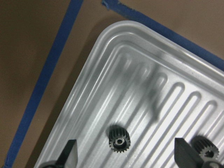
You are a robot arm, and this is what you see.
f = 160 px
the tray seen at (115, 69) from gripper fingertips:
7 cm.
